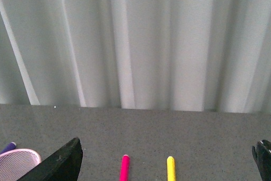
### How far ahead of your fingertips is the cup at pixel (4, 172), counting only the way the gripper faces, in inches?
6.5

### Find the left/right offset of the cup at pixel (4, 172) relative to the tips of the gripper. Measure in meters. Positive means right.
-0.248

